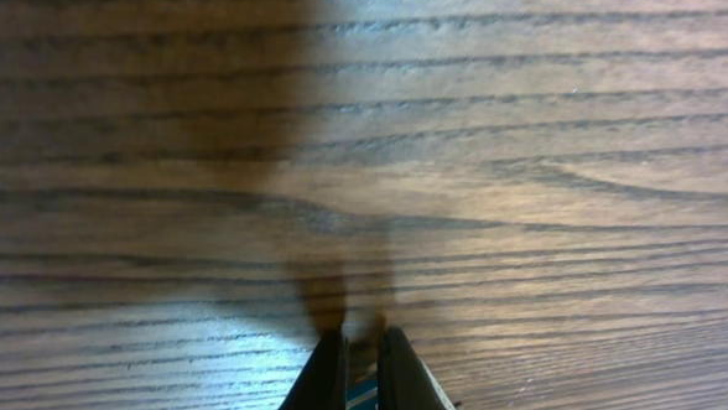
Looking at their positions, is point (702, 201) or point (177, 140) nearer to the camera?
point (177, 140)

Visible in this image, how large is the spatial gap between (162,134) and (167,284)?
0.102ft

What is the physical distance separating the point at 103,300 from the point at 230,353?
29 millimetres

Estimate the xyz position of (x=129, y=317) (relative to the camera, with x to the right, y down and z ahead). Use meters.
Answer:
(-0.048, 0.023, 0.081)

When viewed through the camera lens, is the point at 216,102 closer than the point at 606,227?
Yes

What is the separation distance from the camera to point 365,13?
6.6 cm

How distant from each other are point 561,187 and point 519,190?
1.1 centimetres

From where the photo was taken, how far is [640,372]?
0.461ft

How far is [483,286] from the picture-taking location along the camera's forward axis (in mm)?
102

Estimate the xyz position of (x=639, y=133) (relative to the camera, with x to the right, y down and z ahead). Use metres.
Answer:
(0.063, -0.016, 0.092)

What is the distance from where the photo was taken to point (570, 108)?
0.278 feet

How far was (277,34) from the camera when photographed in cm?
6.5

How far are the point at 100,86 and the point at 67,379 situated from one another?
2.53 inches

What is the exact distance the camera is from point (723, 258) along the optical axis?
0.122 meters

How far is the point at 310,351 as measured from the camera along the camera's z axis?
0.319 ft

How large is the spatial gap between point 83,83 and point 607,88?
0.320 ft

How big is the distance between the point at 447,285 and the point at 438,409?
1.61 inches

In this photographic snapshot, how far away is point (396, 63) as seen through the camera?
0.071m

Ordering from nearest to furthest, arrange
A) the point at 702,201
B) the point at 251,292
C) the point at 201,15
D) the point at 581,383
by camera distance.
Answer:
the point at 201,15
the point at 251,292
the point at 702,201
the point at 581,383

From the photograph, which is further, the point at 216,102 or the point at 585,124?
the point at 585,124

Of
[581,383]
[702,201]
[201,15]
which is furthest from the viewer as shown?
[581,383]

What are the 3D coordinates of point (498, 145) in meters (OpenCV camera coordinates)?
(0.028, -0.012, 0.084)

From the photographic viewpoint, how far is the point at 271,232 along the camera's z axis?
8.0 centimetres
